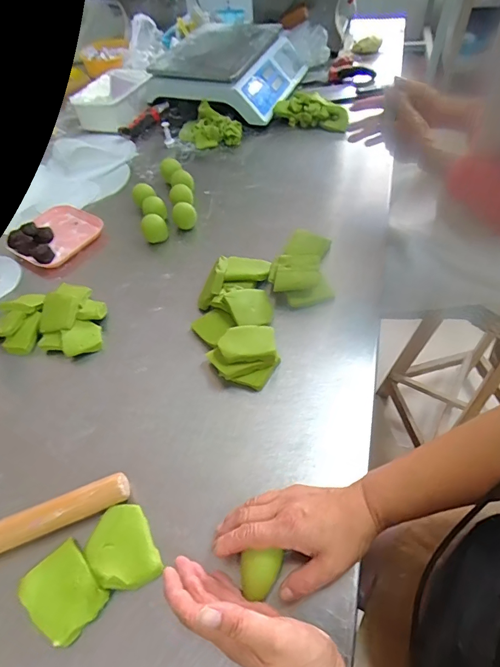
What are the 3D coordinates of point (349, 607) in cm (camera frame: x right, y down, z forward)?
(9.3, 25.6, 37.8)

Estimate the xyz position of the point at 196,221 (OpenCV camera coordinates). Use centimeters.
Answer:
(-10.1, -21.3, 76.8)

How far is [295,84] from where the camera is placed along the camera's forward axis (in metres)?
1.182

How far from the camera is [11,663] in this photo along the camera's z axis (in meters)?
0.384

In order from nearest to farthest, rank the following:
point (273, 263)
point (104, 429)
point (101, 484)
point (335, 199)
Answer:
point (101, 484) → point (104, 429) → point (273, 263) → point (335, 199)

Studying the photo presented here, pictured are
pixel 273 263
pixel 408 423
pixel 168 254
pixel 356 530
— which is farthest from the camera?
pixel 408 423

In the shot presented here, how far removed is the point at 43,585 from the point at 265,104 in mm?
1063

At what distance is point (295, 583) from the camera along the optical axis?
0.363 meters

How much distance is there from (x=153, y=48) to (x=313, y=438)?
1.340 m

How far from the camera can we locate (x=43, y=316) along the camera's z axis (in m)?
0.600

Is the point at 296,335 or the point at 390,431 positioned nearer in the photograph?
the point at 296,335

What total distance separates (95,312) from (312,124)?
0.753m

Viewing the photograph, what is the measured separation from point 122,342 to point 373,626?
0.468 m

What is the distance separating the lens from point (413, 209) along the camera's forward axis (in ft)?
2.377

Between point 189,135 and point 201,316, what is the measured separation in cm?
61.6

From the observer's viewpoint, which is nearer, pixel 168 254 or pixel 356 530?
pixel 356 530

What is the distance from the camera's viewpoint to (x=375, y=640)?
1.404 feet

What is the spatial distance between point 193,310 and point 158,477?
0.847 feet

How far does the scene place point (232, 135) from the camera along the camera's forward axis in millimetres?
961

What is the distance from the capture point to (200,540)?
42.0 centimetres

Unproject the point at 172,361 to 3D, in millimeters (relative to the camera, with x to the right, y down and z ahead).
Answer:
(-107, 39, 563)

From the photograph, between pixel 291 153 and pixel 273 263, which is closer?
pixel 273 263

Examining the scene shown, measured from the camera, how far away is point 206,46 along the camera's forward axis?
3.497ft
